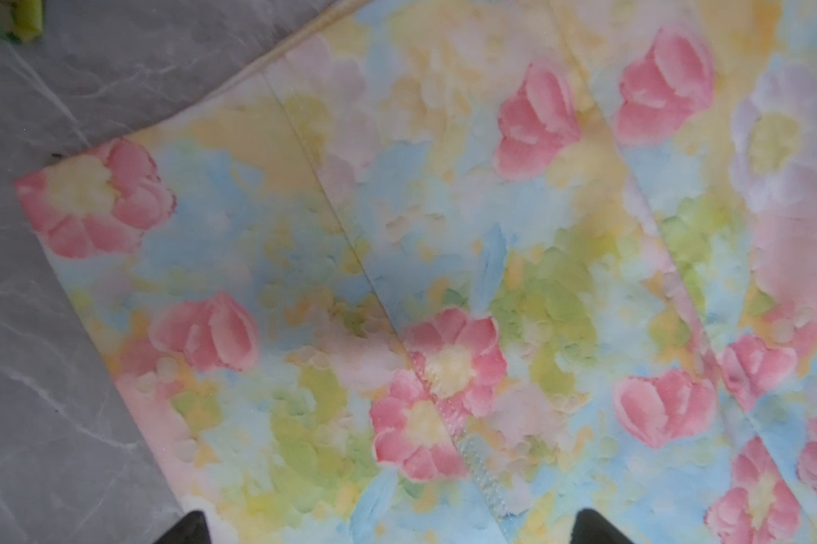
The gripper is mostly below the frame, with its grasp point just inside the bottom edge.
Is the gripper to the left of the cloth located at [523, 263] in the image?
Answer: yep
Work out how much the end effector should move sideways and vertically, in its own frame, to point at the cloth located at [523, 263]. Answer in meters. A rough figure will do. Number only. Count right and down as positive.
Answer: (0.05, -0.04)
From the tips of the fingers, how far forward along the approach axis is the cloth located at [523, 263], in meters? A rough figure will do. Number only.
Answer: 0.08
